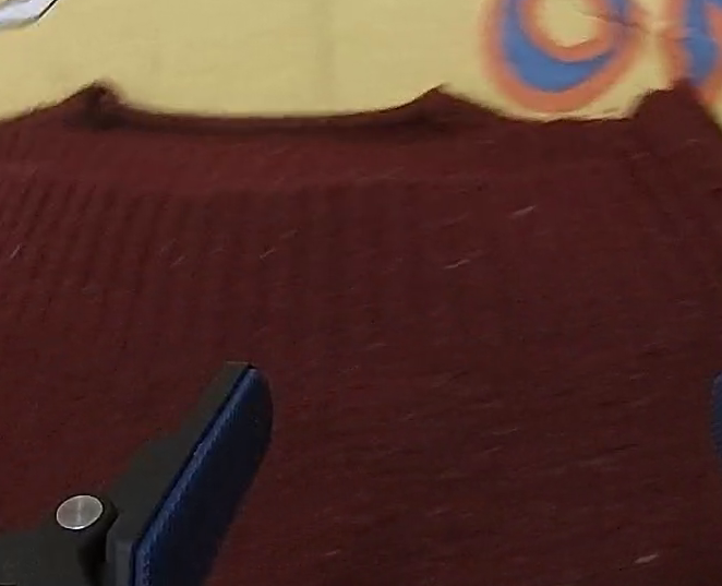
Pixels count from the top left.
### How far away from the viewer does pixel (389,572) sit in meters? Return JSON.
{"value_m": 0.19}

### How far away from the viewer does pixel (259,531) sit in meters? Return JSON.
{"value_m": 0.20}

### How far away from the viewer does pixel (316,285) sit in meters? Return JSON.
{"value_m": 0.23}

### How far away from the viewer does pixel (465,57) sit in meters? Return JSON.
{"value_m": 0.29}

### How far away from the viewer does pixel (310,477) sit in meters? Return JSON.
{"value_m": 0.20}

